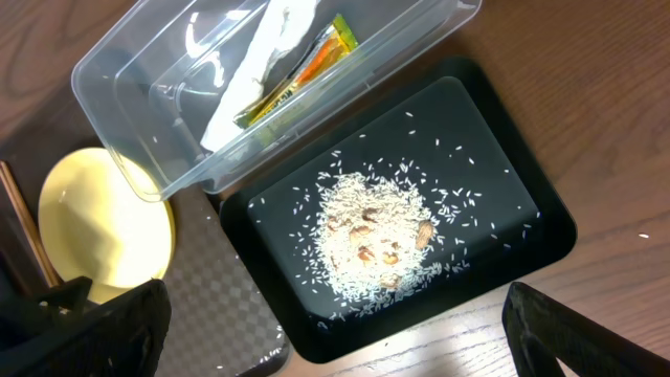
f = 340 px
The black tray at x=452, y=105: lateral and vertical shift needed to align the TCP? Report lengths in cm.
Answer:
10.7 right, 1.2 up
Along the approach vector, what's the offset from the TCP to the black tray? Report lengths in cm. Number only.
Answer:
23.6
